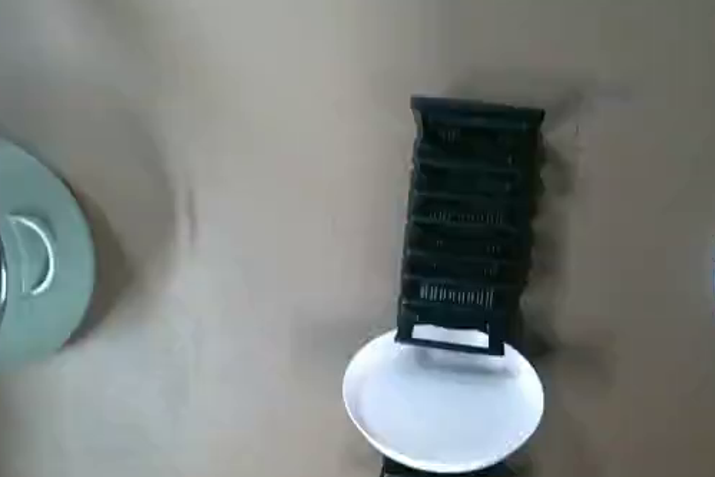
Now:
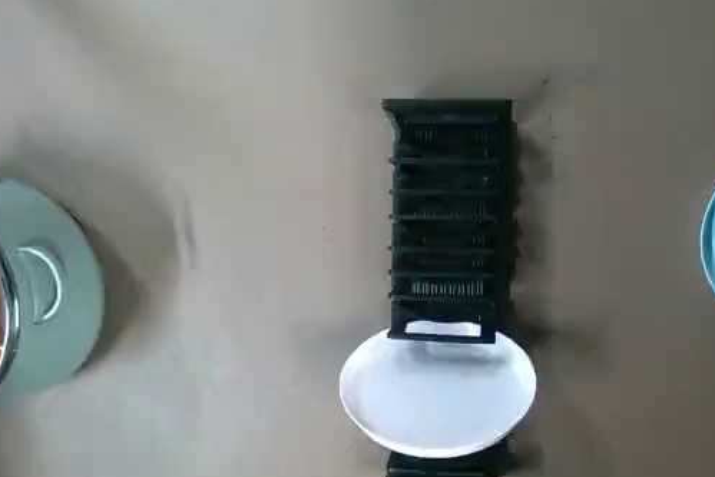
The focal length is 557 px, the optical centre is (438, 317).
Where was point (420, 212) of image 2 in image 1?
[436, 215]
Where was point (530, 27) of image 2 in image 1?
[566, 36]
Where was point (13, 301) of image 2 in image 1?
[1, 273]
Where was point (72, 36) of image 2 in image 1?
out of view
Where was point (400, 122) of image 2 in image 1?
[424, 121]
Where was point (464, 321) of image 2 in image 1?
[472, 329]
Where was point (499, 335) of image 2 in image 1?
[507, 347]
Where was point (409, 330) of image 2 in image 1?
[415, 335]
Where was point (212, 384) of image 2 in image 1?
[204, 372]
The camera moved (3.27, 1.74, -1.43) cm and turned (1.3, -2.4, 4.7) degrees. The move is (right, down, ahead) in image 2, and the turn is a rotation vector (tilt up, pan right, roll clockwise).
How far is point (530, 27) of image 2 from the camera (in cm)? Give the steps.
Same point in image 1: (566, 36)
Lens distortion: small
With the camera's turn undone = (566, 36) rotated by (-1.3, 2.4, -4.7) degrees = (566, 39)
Shift in x = 566 - 530 = 36 px
Pixels from centre = 566 - 438 = 128 px
Depth = (focal length * move right - pixels from centre * move ahead) / shift = (557 * 3.27 - 128 * (-1.43)) / 36 = (1821.39 - (-183.04)) / 36 = 2004.43 / 36 = 55.7 cm
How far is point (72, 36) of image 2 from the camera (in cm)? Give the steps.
Same point in image 1: out of view, so can't triangulate
Depth by eye: about 59.5 cm
